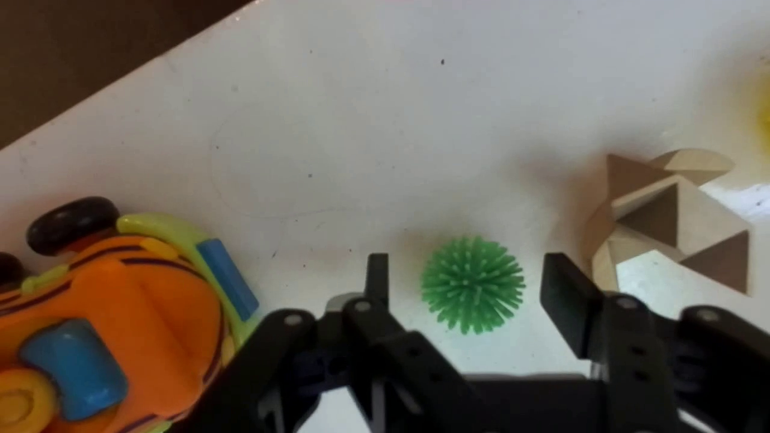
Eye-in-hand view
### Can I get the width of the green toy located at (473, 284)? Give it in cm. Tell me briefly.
Probably around 3.8 cm.

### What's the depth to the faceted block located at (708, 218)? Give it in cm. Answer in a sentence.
It's about 15.1 cm away.

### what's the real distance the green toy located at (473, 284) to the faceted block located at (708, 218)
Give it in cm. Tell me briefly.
roughly 8.3 cm

